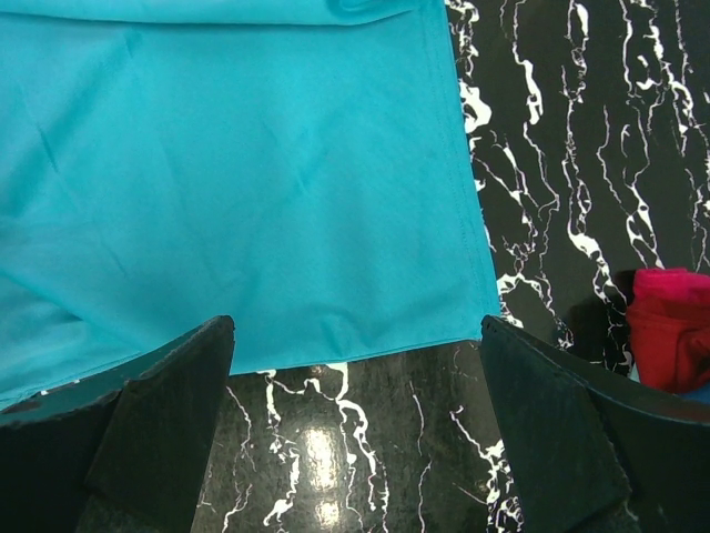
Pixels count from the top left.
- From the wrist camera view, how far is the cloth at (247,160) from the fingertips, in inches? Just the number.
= 7.6
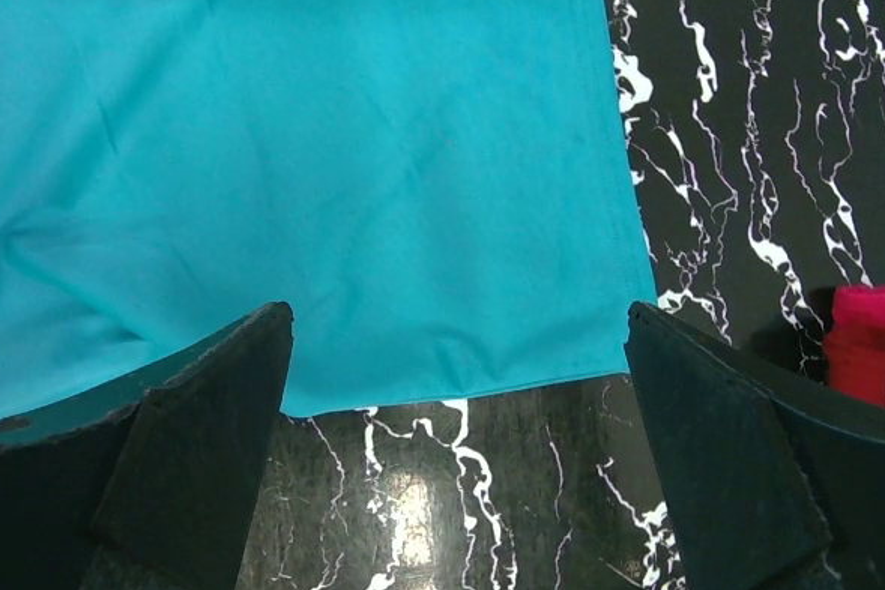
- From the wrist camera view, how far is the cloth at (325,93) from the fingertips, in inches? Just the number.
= 8.6
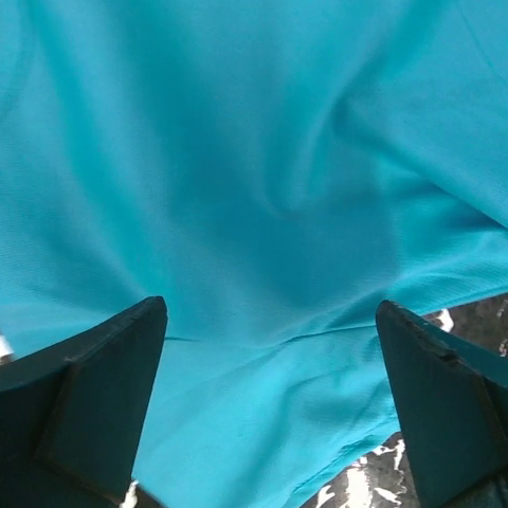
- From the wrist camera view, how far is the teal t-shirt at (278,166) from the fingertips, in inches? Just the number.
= 2.6
